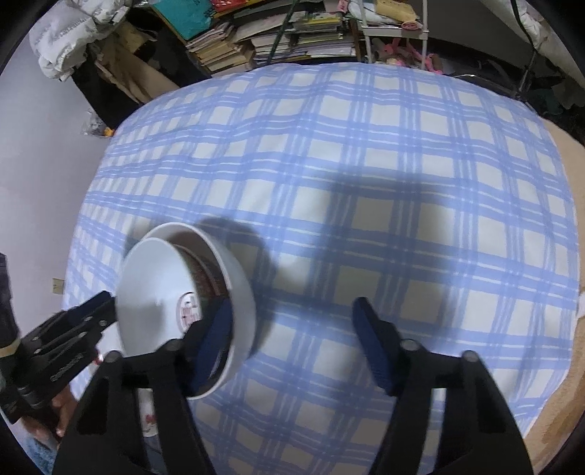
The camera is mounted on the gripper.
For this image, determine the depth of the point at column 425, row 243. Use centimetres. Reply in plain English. From the lens, the point at column 425, row 243 is about 14 centimeters away.
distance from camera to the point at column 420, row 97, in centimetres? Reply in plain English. The depth of the point at column 420, row 97 is 17 centimeters.
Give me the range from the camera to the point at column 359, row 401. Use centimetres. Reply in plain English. From where the picture was taken, the point at column 359, row 401 is about 13 centimeters away.
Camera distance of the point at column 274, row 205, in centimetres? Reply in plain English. The depth of the point at column 274, row 205 is 19 centimeters.
